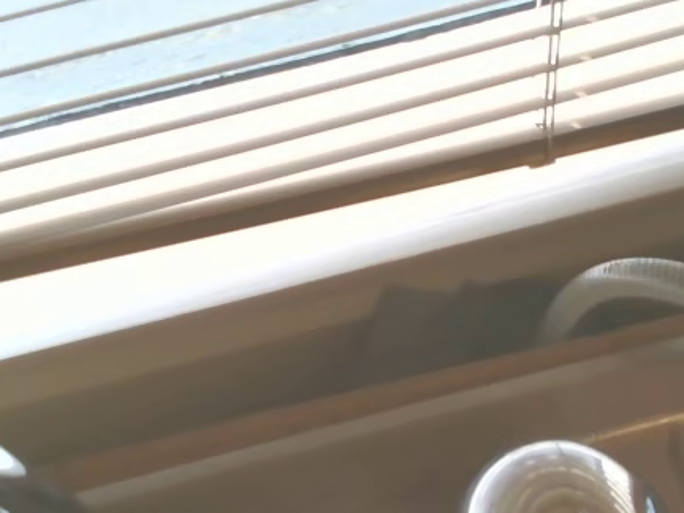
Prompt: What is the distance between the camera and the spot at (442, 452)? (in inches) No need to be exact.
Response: 11 in.

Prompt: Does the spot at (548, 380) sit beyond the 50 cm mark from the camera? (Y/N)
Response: N.

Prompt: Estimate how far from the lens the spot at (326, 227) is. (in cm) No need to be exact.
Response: 42 cm.

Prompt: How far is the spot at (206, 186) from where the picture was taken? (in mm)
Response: 392 mm.

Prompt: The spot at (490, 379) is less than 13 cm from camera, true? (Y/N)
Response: N.

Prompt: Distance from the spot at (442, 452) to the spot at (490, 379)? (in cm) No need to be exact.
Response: 3 cm.

